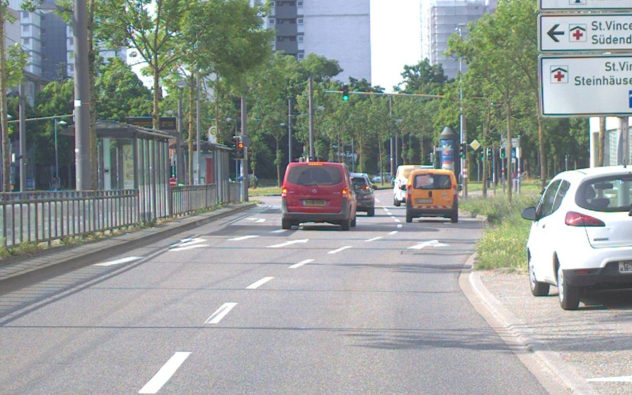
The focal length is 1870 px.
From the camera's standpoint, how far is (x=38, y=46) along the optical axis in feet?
107

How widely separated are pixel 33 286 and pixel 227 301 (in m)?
3.24

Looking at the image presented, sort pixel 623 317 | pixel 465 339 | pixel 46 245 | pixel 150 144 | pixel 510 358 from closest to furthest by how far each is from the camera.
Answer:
pixel 510 358 → pixel 465 339 → pixel 623 317 → pixel 46 245 → pixel 150 144

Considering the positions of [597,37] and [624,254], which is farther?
[597,37]

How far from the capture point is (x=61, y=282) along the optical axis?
83.5 feet

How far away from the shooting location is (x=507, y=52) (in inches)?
2257

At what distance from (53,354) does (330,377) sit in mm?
2796

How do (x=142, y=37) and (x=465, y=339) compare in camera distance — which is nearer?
(x=465, y=339)

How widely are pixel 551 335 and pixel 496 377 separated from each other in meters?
3.31

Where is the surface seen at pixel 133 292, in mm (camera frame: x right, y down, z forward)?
(-2267, 1177, 23345)

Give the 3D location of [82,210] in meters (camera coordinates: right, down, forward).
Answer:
(-4.31, 0.24, 34.50)

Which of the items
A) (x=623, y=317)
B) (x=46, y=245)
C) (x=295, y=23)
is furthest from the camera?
(x=295, y=23)

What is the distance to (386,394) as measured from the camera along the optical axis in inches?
518

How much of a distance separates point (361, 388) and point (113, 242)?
2219cm

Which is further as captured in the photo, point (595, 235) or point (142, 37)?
point (142, 37)

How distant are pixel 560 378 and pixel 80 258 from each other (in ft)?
53.2

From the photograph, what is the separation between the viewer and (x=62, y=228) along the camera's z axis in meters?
32.3

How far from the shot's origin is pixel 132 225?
4170cm

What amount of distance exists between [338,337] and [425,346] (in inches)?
41.9

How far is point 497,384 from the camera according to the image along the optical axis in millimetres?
14026

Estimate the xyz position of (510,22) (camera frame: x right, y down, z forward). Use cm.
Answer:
(592, -531, 5715)

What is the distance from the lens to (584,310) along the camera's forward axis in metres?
20.1

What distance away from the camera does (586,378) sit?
1417cm
